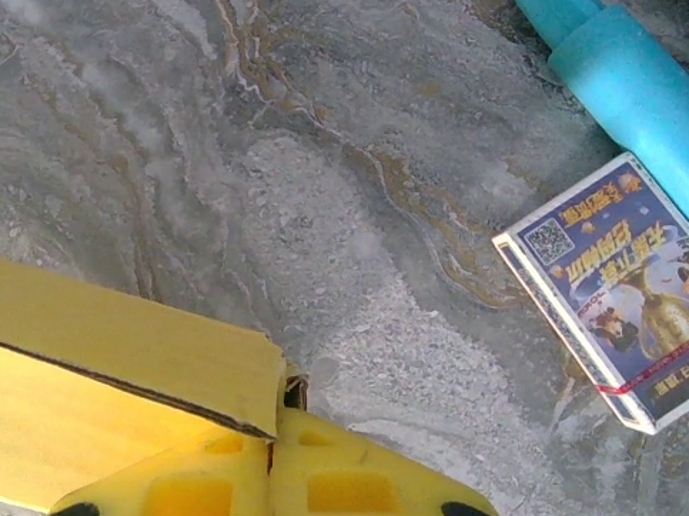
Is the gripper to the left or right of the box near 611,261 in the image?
left

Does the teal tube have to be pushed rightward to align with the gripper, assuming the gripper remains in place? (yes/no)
no

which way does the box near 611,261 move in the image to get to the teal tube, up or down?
up

